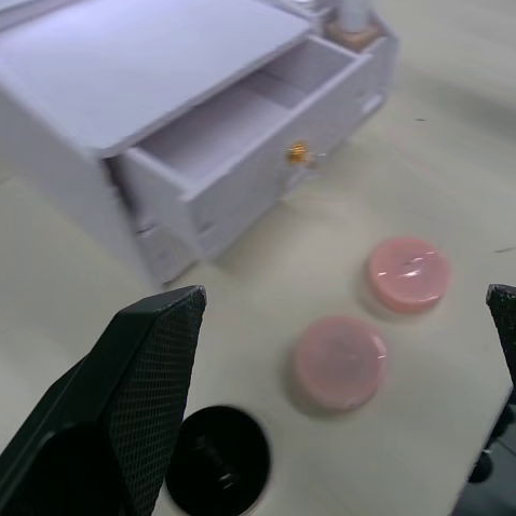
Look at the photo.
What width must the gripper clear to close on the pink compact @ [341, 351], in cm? 5.1
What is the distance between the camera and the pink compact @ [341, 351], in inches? 9.5
